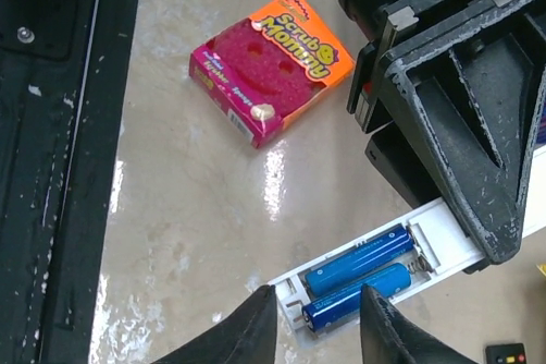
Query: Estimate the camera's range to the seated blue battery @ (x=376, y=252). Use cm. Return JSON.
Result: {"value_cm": 16.2}
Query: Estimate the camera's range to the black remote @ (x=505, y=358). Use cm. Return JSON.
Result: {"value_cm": 47.7}
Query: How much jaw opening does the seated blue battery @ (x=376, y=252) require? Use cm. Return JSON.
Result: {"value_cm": 1.0}
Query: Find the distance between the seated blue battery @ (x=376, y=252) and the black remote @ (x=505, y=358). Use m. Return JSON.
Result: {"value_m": 0.387}
